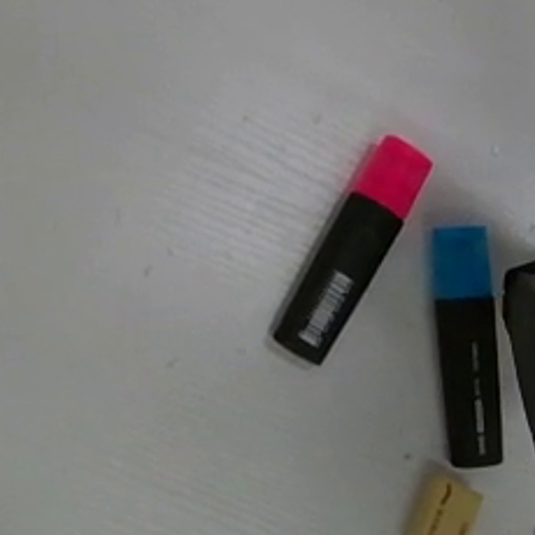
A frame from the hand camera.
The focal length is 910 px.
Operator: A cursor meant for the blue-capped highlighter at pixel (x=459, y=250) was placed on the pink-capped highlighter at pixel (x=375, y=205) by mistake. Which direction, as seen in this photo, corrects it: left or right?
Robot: Right.
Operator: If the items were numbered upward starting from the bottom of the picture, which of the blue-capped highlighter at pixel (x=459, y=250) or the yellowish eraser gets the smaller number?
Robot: The yellowish eraser.
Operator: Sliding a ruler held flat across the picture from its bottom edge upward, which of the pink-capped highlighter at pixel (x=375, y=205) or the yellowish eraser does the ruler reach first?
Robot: The yellowish eraser.
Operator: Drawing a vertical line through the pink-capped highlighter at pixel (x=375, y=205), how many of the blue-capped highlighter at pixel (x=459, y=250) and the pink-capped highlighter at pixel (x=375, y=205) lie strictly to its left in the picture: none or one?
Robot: None.
